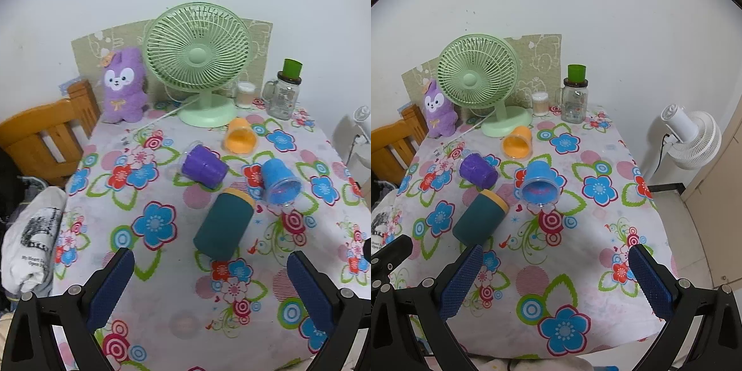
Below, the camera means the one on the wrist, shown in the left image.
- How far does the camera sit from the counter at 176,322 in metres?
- Around 0.243 metres.
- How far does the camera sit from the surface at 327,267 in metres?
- Around 0.259 metres.
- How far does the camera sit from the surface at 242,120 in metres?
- Around 0.431 metres.
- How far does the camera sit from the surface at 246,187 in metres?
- Around 0.379 metres.
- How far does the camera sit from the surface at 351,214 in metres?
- Around 0.313 metres.
